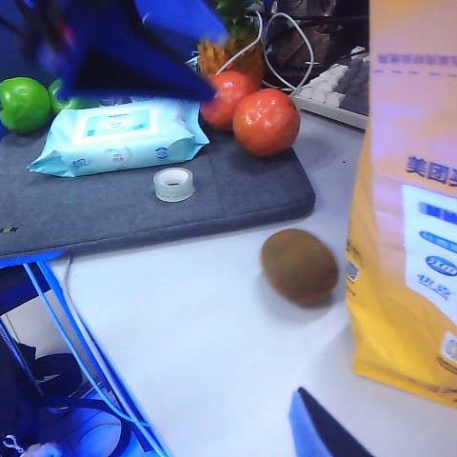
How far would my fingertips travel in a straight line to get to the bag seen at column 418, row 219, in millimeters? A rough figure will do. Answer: 169 mm
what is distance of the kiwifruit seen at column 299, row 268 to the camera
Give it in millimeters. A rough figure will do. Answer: 372 mm
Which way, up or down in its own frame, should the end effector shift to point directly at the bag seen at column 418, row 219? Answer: down
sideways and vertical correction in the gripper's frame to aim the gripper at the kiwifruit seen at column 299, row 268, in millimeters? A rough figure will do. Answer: right: 118 mm; down: 143 mm
